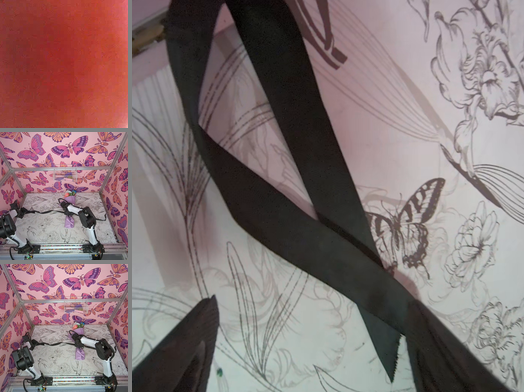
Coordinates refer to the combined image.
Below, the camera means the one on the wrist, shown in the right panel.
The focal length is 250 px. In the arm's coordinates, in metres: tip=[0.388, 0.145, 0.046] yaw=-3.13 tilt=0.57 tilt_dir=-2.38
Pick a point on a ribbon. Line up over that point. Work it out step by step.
Ribbon: at (276, 191)
Where the gripper would land: (276, 273)
Error right in the image ~ -0.001 m
Error up in the image ~ 0.038 m
Image right, in the arm's axes = (cos(yaw), sin(yaw)) = (cos(-3.13), sin(-3.13)) = (-1.000, -0.012)
Image up, in the arm's axes = (-sin(yaw), cos(yaw)) = (0.012, -1.000)
Move = error right * image right + error up * image up = -0.001 * (-1.000, -0.012) + 0.038 * (0.012, -1.000) = (0.001, -0.038) m
New position = tip + move = (0.388, 0.145) + (0.001, -0.038) = (0.389, 0.107) m
Length of the move = sqrt(0.001**2 + (-0.038)**2) = 0.038 m
Lined up already (within 0.02 m)? 0.038 >= 0.02, so no
